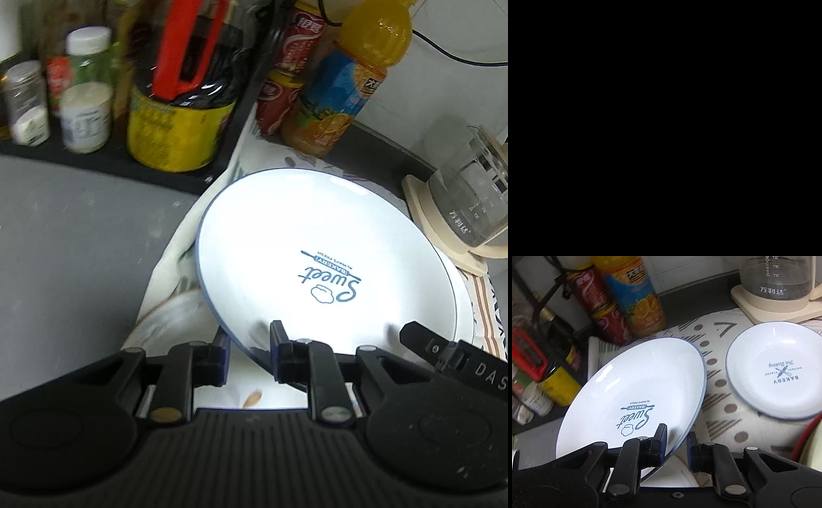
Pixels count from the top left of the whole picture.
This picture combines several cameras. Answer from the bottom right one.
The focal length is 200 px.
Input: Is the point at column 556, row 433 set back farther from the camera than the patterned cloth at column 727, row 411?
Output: Yep.
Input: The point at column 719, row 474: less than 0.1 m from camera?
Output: Yep.
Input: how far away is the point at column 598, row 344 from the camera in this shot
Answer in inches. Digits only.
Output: 14.8
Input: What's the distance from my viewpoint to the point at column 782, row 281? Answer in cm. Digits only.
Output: 25.6
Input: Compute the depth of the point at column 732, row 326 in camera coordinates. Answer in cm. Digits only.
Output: 35.4
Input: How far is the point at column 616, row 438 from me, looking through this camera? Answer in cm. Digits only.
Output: 19.5
